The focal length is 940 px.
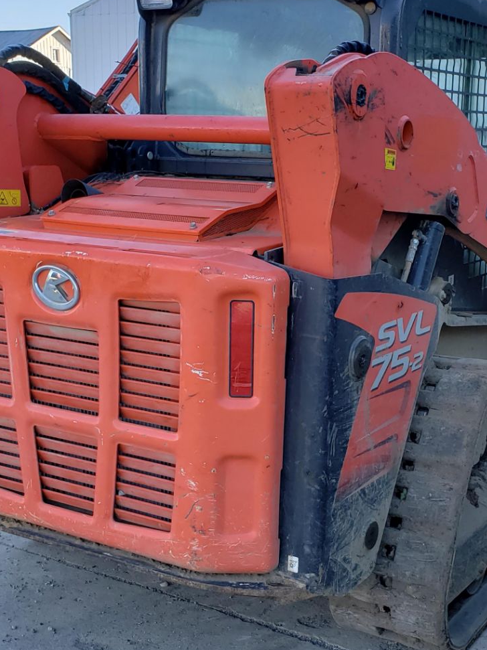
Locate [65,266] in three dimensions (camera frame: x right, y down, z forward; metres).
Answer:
(-0.49, -0.16, 2.67)

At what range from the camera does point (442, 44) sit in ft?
11.4

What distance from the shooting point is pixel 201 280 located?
2453mm

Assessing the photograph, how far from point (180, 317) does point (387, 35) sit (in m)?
1.33

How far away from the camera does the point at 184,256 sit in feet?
8.39

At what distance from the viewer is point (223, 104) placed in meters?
3.69

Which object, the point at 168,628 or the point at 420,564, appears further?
the point at 168,628

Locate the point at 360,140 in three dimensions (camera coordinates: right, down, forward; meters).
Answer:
(0.31, -0.49, 2.48)

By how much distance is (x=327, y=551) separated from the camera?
2.62 meters

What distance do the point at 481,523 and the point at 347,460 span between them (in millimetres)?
892

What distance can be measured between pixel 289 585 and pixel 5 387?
1.06 metres

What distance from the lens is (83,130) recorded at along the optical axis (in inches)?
128

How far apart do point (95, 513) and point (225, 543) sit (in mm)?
424

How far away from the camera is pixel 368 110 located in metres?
2.48

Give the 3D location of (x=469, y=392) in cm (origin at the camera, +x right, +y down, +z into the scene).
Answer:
(74, 22, 301)

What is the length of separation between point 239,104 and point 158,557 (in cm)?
180

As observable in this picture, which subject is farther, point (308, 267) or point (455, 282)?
point (455, 282)

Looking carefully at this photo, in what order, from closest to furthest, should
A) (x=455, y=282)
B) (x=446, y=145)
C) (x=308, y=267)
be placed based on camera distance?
(x=308, y=267), (x=446, y=145), (x=455, y=282)

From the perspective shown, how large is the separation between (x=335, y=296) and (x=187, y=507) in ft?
2.34

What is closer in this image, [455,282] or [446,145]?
[446,145]

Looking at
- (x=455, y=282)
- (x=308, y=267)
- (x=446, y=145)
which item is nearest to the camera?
(x=308, y=267)

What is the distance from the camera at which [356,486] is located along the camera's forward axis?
2714mm

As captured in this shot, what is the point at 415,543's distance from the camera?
2874 millimetres
